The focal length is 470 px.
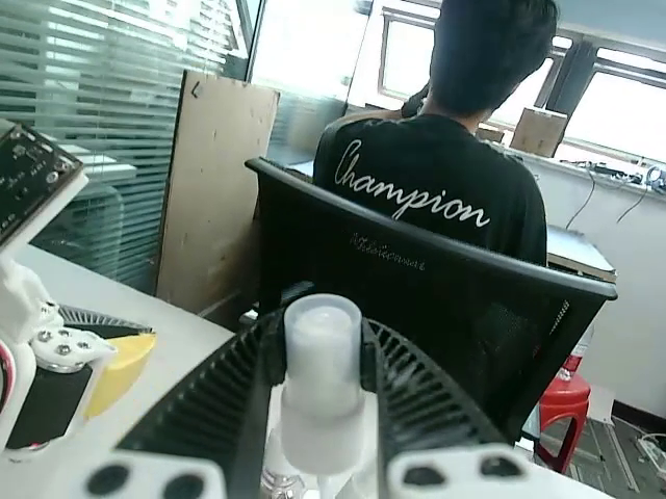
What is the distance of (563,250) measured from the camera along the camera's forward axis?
5.318ft

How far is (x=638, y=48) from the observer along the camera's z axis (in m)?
1.836

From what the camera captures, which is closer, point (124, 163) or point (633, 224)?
point (124, 163)

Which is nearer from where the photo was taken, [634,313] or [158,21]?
[158,21]

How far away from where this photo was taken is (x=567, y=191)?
205.1 cm

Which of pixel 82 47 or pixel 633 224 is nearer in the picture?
pixel 82 47

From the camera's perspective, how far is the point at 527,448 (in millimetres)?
762

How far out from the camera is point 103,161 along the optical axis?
1.191 meters

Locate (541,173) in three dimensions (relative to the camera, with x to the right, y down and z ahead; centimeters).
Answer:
(87.4, -33.8, 206.0)

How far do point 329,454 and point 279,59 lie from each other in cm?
171.5

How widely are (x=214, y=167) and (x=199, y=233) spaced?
232mm

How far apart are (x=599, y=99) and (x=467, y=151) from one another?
160.5cm

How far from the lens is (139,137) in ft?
4.147

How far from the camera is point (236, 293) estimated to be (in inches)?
79.45

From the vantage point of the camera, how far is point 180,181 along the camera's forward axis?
4.680 feet

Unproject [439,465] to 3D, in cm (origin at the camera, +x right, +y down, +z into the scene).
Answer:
(1.6, 3.4, 7.5)

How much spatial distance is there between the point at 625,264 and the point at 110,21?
6.889 feet
